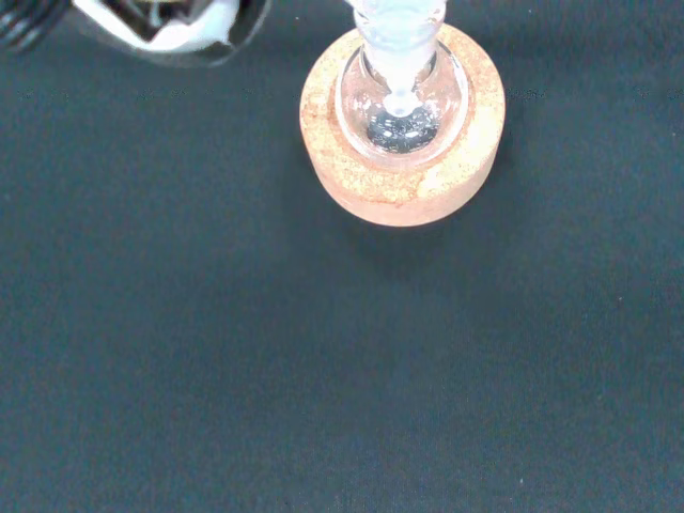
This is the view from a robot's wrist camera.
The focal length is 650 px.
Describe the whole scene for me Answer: The camera looks down at a mostly empty, dark surface. Near the top, a clear glass vessel rests in a tan cork ring, with a translucent piece above it. Part of a shiny, blurry object with a white area is cut off at the top left corner.
Along the viewing direction, how far away is the spot at (540, 50)? Answer in a sentence. Answer: The z-distance from the camera to the spot at (540, 50) is 285 millimetres.
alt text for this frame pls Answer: Clear glassware sitting in a round cork ring on a dark surface, seen from above.
If I'm looking through this camera, how far away is the spot at (606, 114)? Answer in a sentence. Answer: Measured from the camera, the spot at (606, 114) is 274 millimetres away.
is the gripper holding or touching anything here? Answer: I can't tell, because no gripper fingers are clearly visible in the frame.
From where this photo was taken, how far away is the flask at (402, 111)? Answer in a sentence. Answer: Along the camera's viewing axis, the flask at (402, 111) is 239 millimetres out.
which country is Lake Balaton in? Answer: Lake Balaton is in Hungary.
Depth of the point at (398, 39) from the viewer? Answer in a sentence. Answer: The camera is separated from the point at (398, 39) by 203 millimetres.
